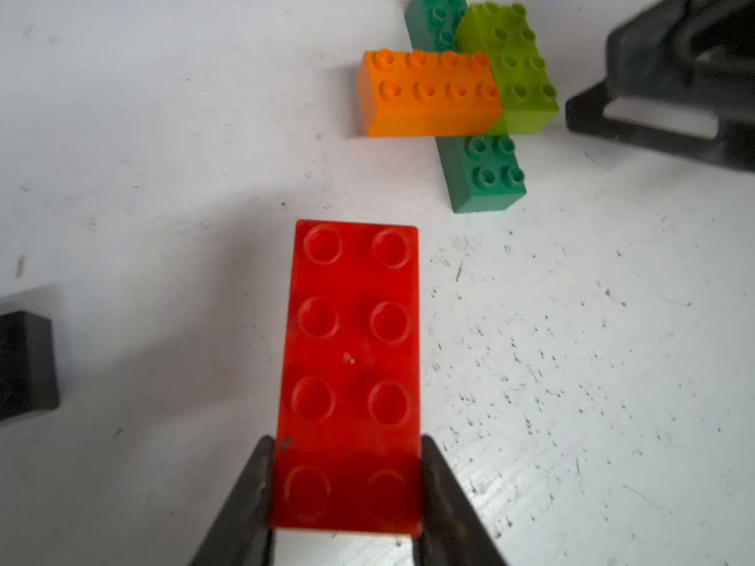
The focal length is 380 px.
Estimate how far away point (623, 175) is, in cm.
23.6
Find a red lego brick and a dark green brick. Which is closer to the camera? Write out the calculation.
Red lego brick: pixel (348, 453), depth ~ 8.1 cm
Dark green brick: pixel (483, 175), depth ~ 19.0 cm
Comparison: 8.1 < 19.0
Closer: red lego brick
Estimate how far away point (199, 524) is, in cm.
13.6
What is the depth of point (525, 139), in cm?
22.9
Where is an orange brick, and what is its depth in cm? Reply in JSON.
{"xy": [427, 94], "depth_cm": 16.9}
